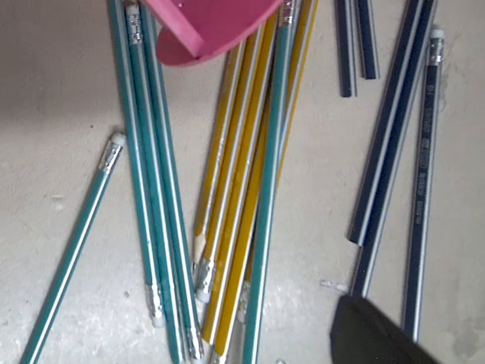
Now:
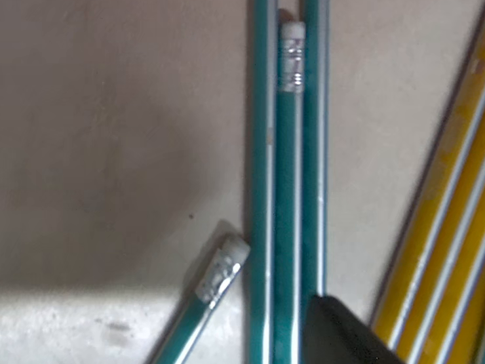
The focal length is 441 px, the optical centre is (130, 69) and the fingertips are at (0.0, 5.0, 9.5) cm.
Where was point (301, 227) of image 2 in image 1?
[152, 120]
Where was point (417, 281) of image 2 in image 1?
[223, 139]
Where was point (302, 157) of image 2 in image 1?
[147, 79]
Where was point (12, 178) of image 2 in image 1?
out of view
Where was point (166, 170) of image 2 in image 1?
[73, 102]
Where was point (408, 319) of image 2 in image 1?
[222, 163]
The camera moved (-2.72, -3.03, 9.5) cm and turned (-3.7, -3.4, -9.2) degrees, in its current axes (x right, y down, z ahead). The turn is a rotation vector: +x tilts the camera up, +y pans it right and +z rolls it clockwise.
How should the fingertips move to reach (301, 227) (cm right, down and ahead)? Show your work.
Same point in image 1: (152, 120)
Lens distortion: small
Without the rotation = (152, 120) rotated by (3.7, 3.4, 9.2) degrees = (172, 97)
Disparity in y = 97 − 227 = -130 px
Pixels from centre = 97 − 69 = 28 px
Depth = (focal length × move down − pixels from centre × move ahead) / disparity = (441 × (-3.03) − 28 × 9.5) / (-130) = (-1336.23 − 266) / (-130) = -1602.23 / (-130) = 12.3 cm
Right of the camera ≈ 4.8 cm
Down from the camera ≈ 4.2 cm
From the fingertips = (right, down, depth) − fingertips = (4.8, 4.2, 12.3) − (0.0, 5.0, 9.5) = (4.8, -0.8, 2.8) cm
Is that point where the fingertips would close? no
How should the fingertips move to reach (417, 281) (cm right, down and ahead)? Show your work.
Same point in image 1: (223, 139)
Lens distortion: small
Without the rotation = (223, 139) rotated by (3.7, 3.4, 9.2) degrees = (239, 127)
Disparity in x = 239 − 417 = -178 px
Pixels from centre = 239 − 130 = 109 px
Depth = (focal length × move right − pixels from centre × move ahead) / disparity = (441 × (-2.72) − 109 × 9.5) / (-178) = (-1199.52 − 1035.5) / (-178) = -2235.02 / (-178) = 12.6 cm
Right of the camera ≈ 8.2 cm
Down from the camera ≈ 5.7 cm
From the fingertips = (right, down, depth) − fingertips = (8.2, 5.7, 12.6) − (0.0, 5.0, 9.5) = (8.2, 0.7, 3.1) cm
Is that point where the fingertips would close? no
